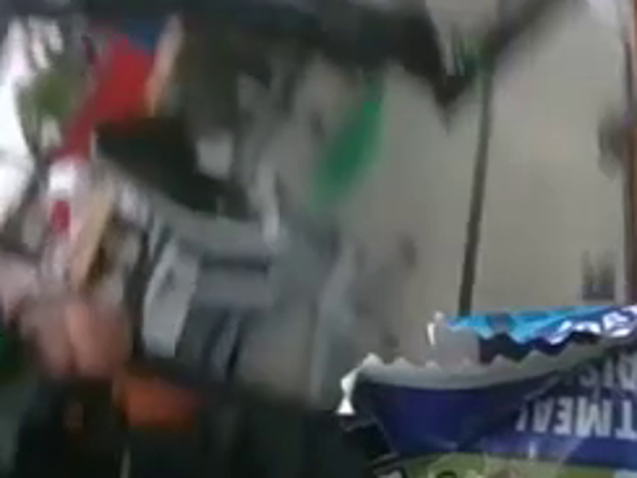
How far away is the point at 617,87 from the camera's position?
2.114ft

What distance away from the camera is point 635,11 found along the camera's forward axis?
0.674m

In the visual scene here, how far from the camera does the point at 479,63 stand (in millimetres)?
893

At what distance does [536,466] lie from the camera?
0.067 meters

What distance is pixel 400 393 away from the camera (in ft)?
0.245

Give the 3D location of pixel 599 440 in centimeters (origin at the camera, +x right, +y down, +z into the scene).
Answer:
(2.3, 1.6, 6.5)

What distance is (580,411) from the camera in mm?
66

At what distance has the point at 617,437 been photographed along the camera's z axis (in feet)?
0.212

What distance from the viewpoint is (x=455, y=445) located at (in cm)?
7.1

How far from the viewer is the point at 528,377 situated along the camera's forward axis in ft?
0.226

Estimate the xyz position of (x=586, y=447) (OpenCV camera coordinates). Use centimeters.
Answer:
(2.2, 1.7, 6.6)
